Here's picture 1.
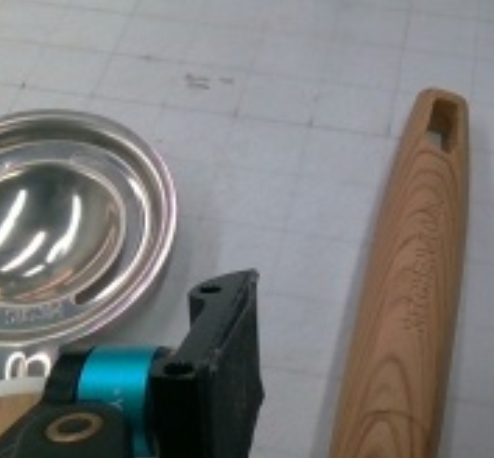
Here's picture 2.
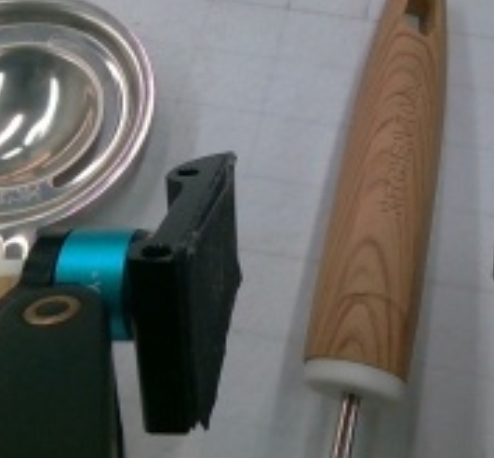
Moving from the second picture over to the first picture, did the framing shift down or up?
up
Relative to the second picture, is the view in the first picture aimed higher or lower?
higher
